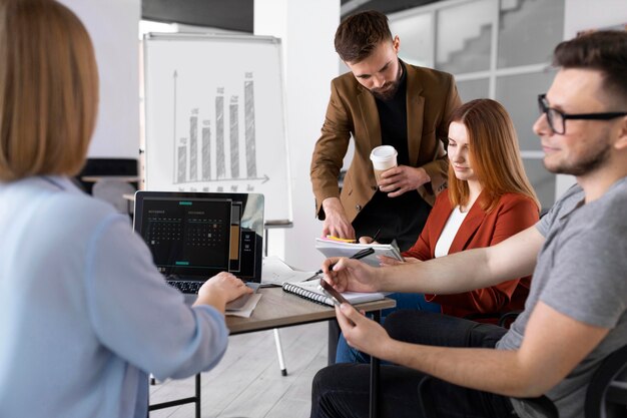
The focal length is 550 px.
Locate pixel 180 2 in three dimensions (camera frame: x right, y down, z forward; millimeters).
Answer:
(-2025, -3148, 8422)

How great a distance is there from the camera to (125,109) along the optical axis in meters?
4.95

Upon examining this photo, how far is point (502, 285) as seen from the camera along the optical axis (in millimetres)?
1753

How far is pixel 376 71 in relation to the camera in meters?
2.28

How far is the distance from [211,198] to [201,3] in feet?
24.9

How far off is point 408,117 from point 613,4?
4.02m

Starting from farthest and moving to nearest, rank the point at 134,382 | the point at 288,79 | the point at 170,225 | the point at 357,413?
the point at 288,79
the point at 170,225
the point at 357,413
the point at 134,382

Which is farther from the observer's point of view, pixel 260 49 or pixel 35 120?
pixel 260 49

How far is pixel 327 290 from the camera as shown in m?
1.43

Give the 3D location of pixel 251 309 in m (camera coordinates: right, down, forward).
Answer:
(-0.16, 0.26, 1.43)

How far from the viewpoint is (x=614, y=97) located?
103cm

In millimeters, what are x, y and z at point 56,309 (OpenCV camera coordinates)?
(-387, 151, 833)

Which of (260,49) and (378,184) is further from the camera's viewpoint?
(260,49)

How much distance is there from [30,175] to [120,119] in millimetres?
4382

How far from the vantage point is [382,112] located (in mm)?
2537

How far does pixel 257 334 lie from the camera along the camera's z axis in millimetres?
3531

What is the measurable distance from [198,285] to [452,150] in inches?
40.7

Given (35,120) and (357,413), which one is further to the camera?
(357,413)

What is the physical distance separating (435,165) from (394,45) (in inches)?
21.7

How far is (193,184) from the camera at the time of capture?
2.79m

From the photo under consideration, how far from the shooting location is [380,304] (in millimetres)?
1501

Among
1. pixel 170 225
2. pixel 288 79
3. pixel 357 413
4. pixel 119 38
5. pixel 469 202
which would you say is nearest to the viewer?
pixel 357 413

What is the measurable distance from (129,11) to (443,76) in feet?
11.2
